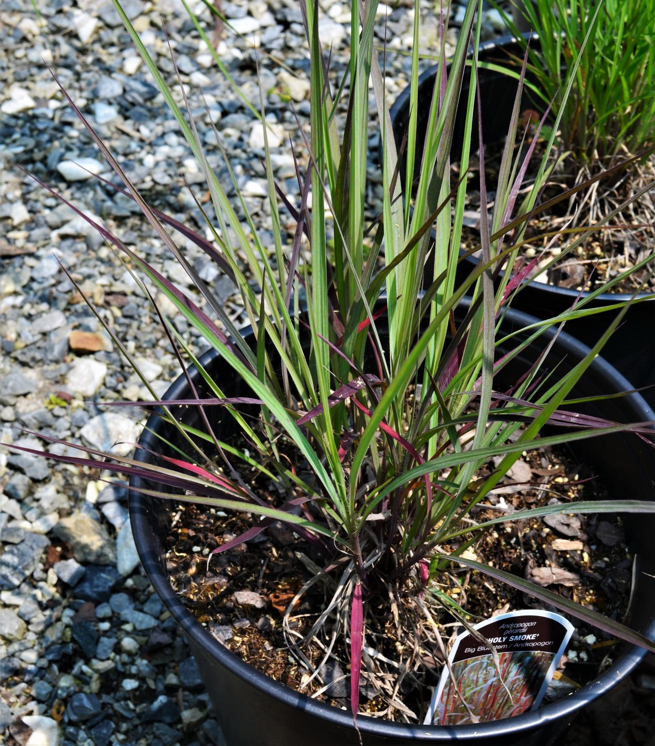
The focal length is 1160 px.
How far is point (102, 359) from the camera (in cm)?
94.7
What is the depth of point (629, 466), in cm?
67.5
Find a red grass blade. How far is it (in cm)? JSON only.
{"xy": [356, 646], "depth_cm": 54.3}
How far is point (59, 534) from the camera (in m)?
0.835
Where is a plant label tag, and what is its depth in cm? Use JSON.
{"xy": [504, 679], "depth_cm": 59.4}
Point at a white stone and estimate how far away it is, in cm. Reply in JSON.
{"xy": [111, 433], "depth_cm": 89.7}
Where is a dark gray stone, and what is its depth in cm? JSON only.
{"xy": [97, 583], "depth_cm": 81.2}
